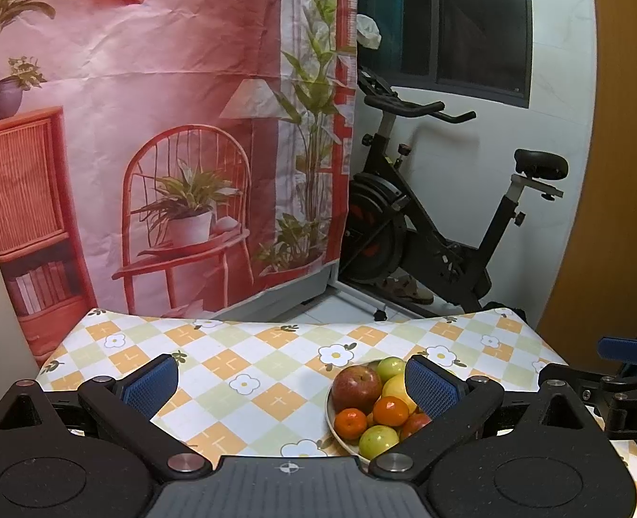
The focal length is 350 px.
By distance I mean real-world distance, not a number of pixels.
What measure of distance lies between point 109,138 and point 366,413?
0.755 m

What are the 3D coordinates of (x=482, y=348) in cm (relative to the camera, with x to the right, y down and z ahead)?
(30.1, 15.8, 57.9)

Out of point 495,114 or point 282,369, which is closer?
point 282,369

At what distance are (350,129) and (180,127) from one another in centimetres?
72.5

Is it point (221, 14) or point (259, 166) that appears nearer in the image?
point (221, 14)

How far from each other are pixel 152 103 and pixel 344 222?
94.3cm

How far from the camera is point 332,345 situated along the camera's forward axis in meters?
0.575

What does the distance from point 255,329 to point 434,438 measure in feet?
1.839

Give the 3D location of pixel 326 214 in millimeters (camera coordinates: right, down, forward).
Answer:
(33, -175, 1378)

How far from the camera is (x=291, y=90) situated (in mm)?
1042

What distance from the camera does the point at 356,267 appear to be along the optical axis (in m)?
1.628

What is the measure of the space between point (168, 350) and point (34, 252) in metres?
0.426

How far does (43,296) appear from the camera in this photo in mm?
636

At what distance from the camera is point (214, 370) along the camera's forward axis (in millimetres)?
493

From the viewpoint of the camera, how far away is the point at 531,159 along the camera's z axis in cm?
93.3

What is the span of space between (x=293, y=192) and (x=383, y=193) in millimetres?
413

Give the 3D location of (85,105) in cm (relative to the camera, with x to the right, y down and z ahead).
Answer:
(-49.5, -34.3, 59.4)

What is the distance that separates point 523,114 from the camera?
3.918 feet

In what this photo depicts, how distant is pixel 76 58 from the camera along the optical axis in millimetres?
531

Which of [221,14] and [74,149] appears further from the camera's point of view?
[221,14]

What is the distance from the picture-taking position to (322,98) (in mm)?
1158

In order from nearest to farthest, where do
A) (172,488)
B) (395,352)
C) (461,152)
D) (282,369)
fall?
(172,488) → (282,369) → (395,352) → (461,152)

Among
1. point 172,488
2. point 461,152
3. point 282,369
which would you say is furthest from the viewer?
point 461,152
